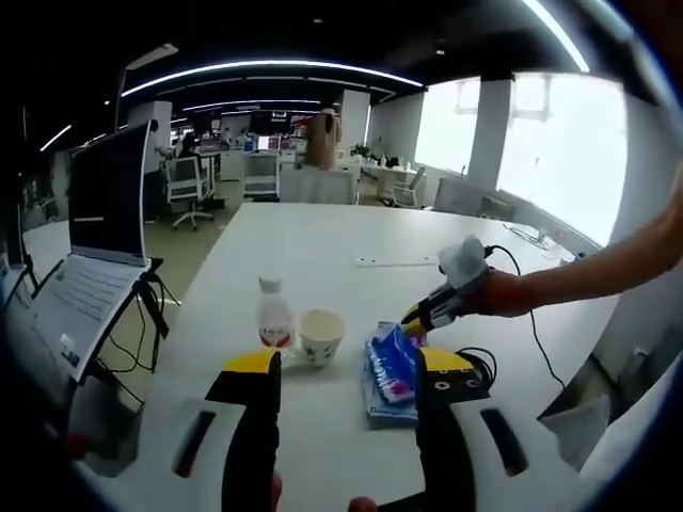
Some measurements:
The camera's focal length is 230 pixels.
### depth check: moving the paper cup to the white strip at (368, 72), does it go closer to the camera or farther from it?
Farther.

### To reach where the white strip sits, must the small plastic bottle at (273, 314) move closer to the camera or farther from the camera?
Farther.

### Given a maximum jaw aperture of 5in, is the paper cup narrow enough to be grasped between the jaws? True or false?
True.

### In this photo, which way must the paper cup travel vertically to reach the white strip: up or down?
Up.

